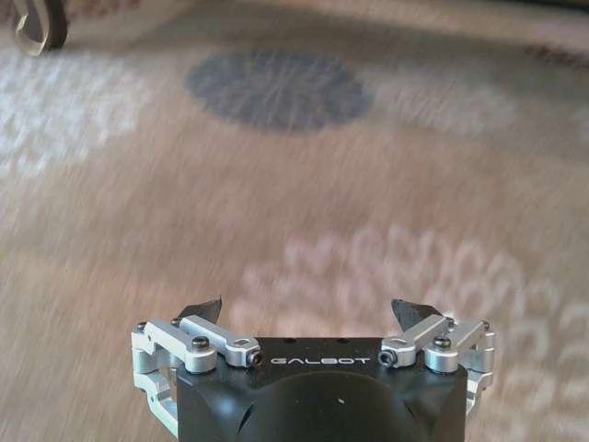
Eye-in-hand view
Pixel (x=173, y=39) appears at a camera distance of 858 millimeters.
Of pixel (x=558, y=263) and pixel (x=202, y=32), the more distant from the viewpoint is pixel (x=202, y=32).
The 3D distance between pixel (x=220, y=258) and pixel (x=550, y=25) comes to 1462 millimeters.
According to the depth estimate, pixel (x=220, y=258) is 405 millimeters from the camera.
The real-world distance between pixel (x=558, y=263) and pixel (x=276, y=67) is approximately 633 millimeters.
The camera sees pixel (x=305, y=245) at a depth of 431 millimeters.
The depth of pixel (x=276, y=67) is 783 millimeters.
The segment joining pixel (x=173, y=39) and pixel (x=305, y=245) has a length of 702 millimeters.
